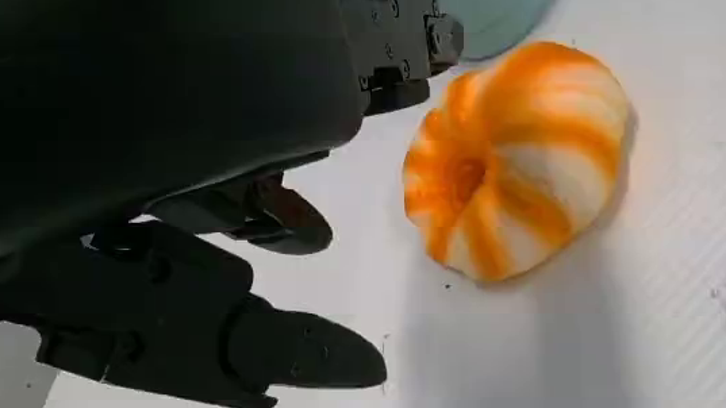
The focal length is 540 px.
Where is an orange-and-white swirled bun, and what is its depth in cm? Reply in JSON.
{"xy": [513, 168], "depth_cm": 20.9}
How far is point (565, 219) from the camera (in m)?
0.20
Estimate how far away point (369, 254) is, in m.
0.30
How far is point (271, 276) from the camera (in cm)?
35.1
